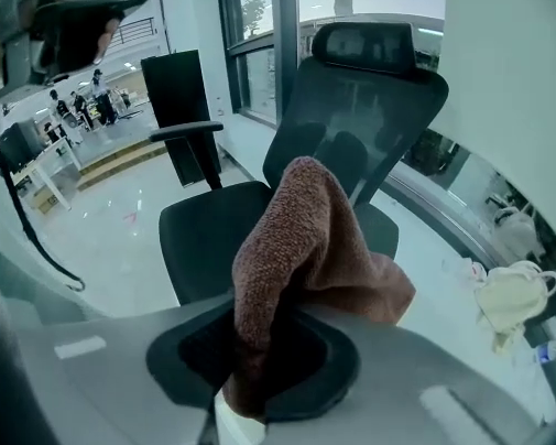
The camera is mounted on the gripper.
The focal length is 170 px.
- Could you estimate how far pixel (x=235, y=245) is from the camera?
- 48.1 cm.
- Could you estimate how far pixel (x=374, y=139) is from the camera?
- 40.3 cm.
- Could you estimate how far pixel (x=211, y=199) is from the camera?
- 58.0 cm.
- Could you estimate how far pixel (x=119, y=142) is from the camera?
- 180.9 cm.
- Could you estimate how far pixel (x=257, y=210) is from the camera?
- 58.2 cm.
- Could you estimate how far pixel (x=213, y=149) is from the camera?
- 128.3 cm.
